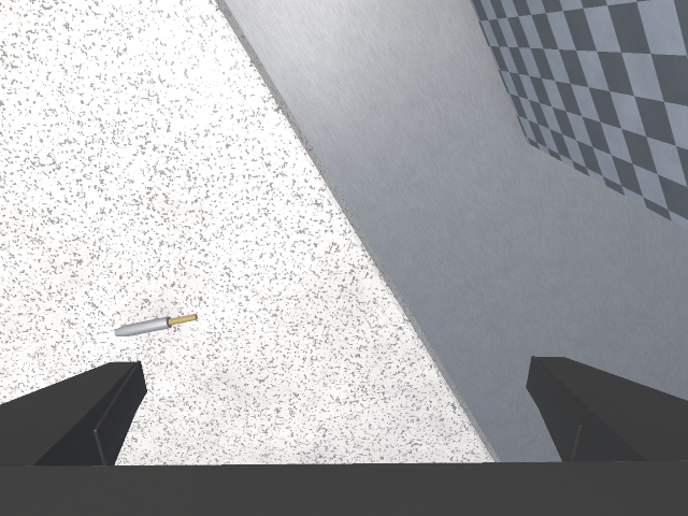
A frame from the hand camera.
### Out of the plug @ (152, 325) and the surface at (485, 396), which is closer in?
The plug @ (152, 325).

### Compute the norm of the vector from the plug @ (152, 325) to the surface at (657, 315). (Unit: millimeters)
Approx. 1549 millimeters.

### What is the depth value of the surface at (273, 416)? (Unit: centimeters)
Approx. 32.1 centimeters.

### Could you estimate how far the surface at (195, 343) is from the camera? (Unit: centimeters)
Approx. 29.3 centimeters.

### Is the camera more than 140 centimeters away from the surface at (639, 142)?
Nope.

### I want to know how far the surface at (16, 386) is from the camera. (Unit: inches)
Approx. 12.1 inches.

